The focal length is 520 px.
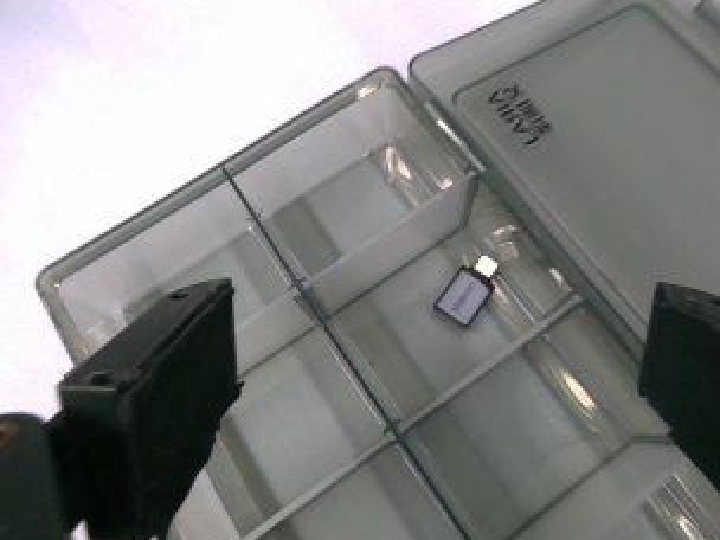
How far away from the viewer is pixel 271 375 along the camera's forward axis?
7.23 inches

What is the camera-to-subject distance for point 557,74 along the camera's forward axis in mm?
199

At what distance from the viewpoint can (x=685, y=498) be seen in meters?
0.16

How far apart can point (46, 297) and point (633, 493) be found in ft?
0.63

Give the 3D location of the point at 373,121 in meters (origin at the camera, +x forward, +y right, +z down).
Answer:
(0.187, 0.005, -0.054)

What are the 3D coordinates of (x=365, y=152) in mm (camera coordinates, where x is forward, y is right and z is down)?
(204, 3, -47)

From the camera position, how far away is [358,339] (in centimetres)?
18.5

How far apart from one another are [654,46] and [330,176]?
0.15 meters

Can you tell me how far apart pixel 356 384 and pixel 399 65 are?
13.4cm

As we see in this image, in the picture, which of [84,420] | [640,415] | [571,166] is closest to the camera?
[84,420]

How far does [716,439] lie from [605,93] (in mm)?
163

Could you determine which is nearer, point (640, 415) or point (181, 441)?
point (181, 441)

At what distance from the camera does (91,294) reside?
17.5 cm

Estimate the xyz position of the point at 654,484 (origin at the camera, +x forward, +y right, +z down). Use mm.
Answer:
(161, 96, 70)

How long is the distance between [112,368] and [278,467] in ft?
0.39

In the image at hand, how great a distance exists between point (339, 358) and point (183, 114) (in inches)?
4.89

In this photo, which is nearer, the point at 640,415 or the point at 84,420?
the point at 84,420

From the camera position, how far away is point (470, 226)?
192 mm

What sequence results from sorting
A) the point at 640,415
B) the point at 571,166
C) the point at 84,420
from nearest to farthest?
the point at 84,420 → the point at 640,415 → the point at 571,166

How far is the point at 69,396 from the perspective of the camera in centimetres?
6.4

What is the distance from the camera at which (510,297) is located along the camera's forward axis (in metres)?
0.18

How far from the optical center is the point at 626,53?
0.21 m

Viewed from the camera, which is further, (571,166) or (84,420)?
(571,166)
